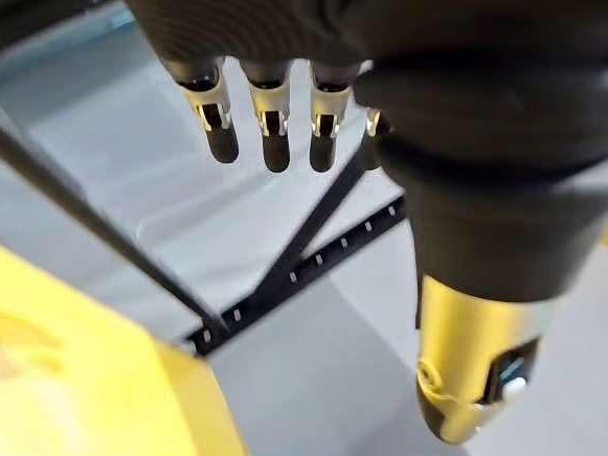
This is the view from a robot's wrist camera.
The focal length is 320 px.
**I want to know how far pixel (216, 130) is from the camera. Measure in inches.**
6.2

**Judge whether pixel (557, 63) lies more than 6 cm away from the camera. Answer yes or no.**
No

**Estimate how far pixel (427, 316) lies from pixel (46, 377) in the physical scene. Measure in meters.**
0.172

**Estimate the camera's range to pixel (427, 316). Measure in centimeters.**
6.8

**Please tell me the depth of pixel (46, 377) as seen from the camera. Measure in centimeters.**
14.6

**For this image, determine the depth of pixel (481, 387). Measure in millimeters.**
69

